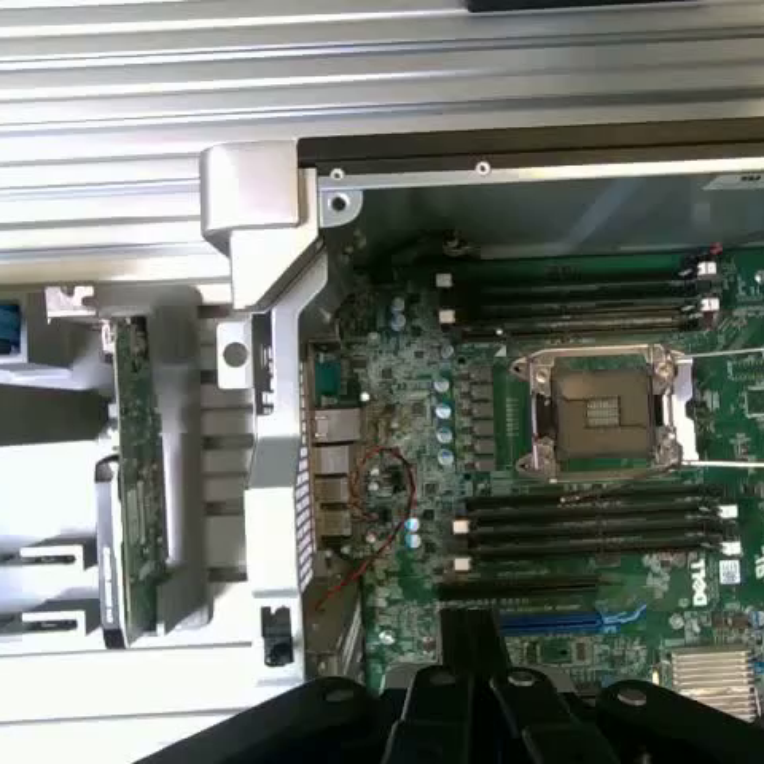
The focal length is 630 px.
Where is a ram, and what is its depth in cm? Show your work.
Pixel: (142, 463)
Opposite edges: (125, 320), (136, 639)
Apparent span = √((136 - 125)² + (639 - 320)²) = 319 px
Actual span ≈ 15.8 cm
Distance = focal length × actual span / apparent span = 630 × 15.8 / 319 = 31.2 cm
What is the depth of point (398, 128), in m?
0.388
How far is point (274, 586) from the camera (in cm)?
20.8
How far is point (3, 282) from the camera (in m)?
0.387
